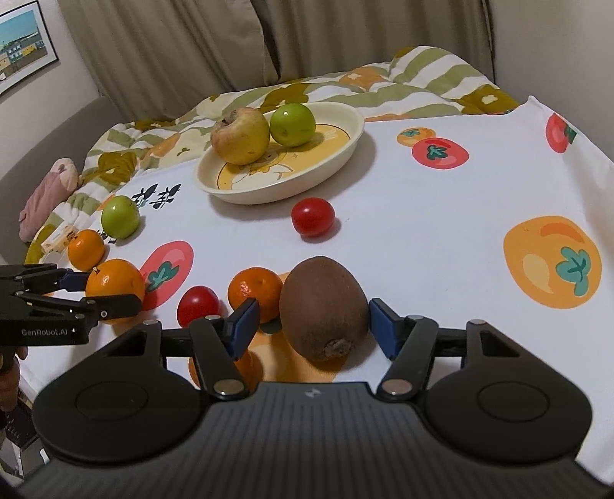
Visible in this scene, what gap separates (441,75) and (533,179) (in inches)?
32.34

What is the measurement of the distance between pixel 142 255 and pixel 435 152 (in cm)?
33.8

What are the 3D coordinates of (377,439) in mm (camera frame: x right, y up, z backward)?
(12, -37, -41)

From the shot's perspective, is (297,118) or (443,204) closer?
(443,204)

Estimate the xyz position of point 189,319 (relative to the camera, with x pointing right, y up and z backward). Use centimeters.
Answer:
(-8.3, -5.7, -17.7)

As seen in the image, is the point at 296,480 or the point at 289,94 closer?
the point at 296,480

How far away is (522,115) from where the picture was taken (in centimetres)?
26.8

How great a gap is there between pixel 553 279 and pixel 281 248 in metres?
0.211

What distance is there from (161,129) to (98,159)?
365 millimetres

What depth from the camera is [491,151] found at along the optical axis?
247 millimetres

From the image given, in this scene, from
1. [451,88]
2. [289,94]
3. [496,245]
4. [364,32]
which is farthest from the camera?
[364,32]

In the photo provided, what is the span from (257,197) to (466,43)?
1.400m

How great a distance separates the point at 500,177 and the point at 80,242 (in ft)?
1.573

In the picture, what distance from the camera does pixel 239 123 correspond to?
0.967ft

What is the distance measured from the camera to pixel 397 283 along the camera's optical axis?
0.180 metres

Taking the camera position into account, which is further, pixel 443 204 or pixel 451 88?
pixel 451 88

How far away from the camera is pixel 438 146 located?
27.6cm

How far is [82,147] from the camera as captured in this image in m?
1.108

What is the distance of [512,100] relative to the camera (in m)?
0.586

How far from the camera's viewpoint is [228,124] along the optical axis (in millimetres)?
309

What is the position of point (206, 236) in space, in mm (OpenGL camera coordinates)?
(-103, 0, -271)

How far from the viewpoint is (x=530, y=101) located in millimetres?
259

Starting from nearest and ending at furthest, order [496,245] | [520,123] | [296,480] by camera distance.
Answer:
[296,480] → [496,245] → [520,123]
